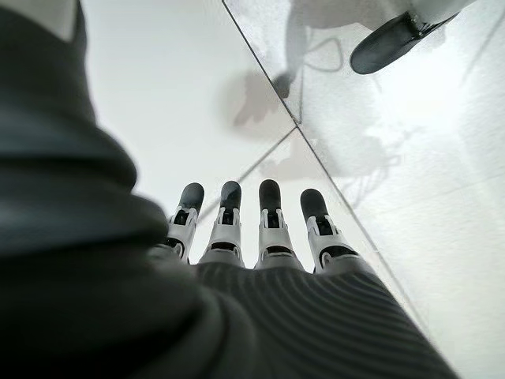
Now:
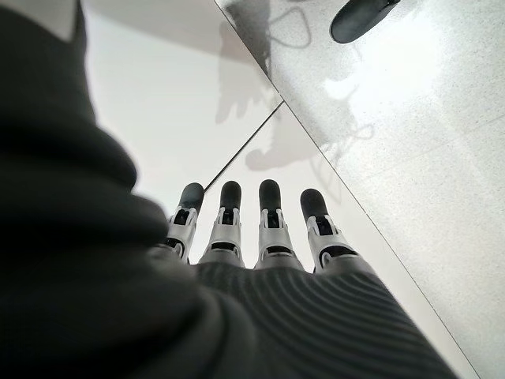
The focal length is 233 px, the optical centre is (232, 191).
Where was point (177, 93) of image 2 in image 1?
[185, 111]
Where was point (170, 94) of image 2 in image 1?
[177, 111]
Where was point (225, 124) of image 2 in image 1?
[231, 146]
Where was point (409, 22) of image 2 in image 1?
[434, 58]
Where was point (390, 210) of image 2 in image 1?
[403, 251]
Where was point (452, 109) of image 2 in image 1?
[476, 150]
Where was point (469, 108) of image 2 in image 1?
[495, 151]
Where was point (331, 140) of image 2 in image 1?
[344, 170]
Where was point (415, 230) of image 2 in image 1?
[429, 276]
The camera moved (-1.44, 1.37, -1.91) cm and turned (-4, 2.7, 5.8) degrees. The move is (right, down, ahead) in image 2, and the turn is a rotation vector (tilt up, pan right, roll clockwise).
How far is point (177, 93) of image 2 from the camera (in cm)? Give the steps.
Match in image 1: (185, 111)
Lens distortion: small
With the camera's turn undone = (185, 111) rotated by (4, -2.7, -5.8) degrees = (163, 97)
Disparity in x = 163 − 177 = -14 px
Pixels from centre = 163 − 232 = -69 px
Depth = (focal length × move right − pixels from centre × move ahead) ÷ disparity = (233 × (-1.44) − (-69) × (-1.91)) ÷ (-14) = (-335.52 − 131.79) ÷ (-14) = -467.31 ÷ (-14) = 33.4 cm
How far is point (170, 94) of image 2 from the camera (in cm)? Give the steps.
Match in image 1: (177, 111)
Lens distortion: small
With the camera's turn undone = (177, 111) rotated by (4, -2.7, -5.8) degrees = (155, 98)
Disparity in x = 155 − 170 = -15 px
Pixels from centre = 155 − 232 = -77 px
Depth = (focal length × move right − pixels from centre × move ahead) ÷ disparity = (233 × (-1.44) − (-77) × (-1.91)) ÷ (-15) = (-335.52 − 147.07) ÷ (-15) = -482.59 ÷ (-15) = 32.2 cm
